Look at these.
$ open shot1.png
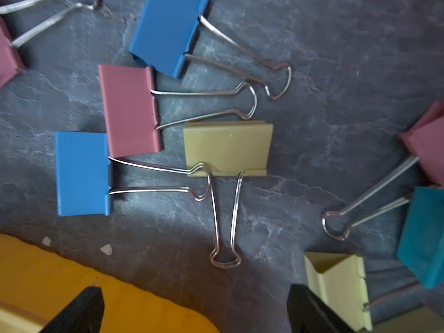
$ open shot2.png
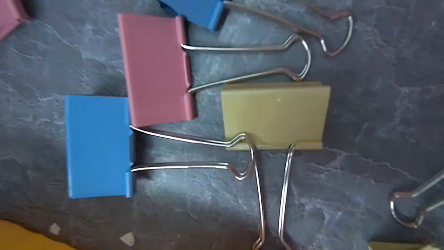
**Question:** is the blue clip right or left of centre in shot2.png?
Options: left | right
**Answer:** left

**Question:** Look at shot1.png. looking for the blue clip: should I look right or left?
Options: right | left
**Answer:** left

